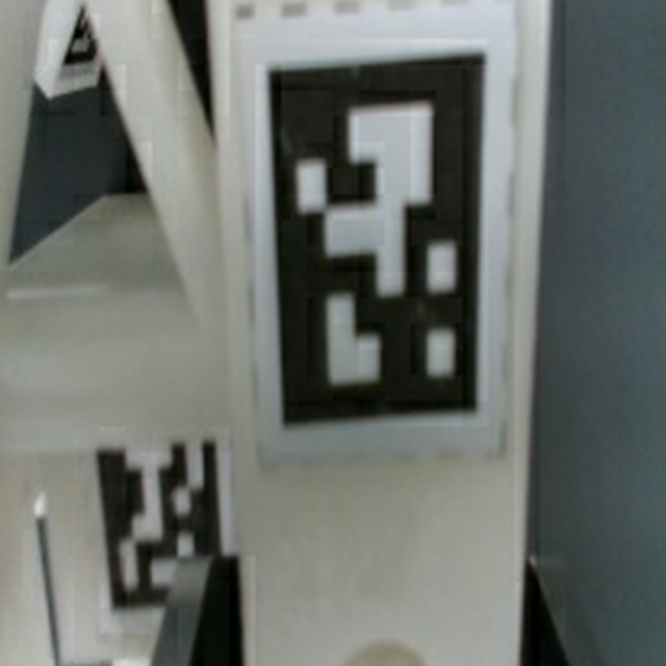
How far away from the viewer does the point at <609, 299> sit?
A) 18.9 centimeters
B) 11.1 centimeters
A
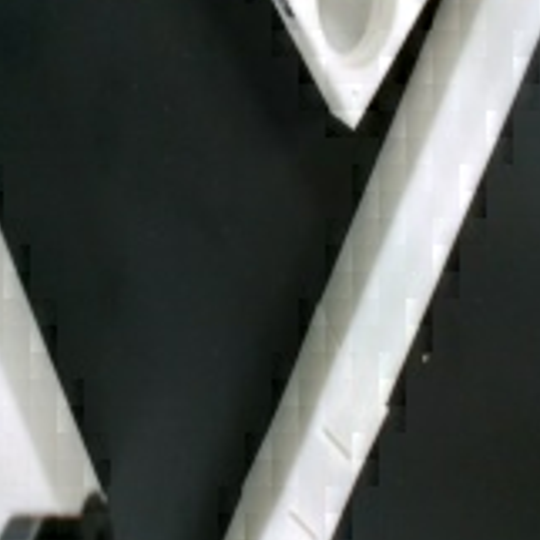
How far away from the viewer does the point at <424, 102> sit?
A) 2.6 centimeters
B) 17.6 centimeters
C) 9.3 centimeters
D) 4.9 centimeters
B
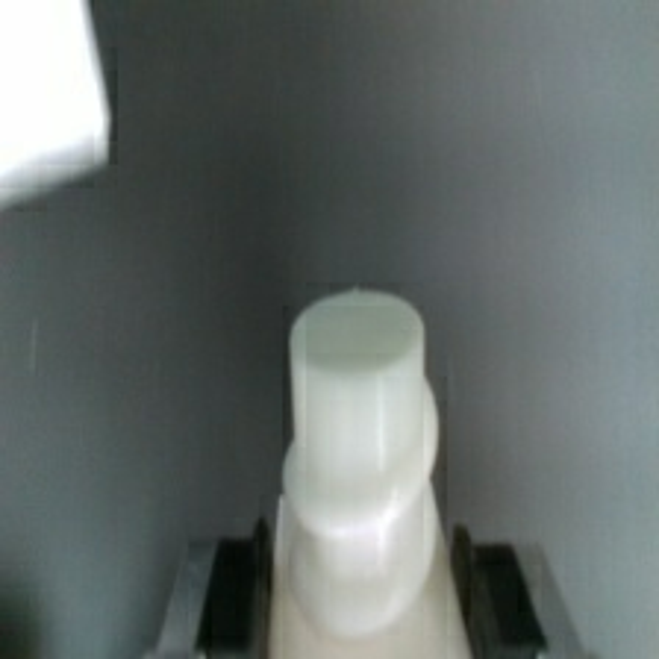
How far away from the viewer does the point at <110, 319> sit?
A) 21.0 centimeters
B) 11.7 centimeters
B
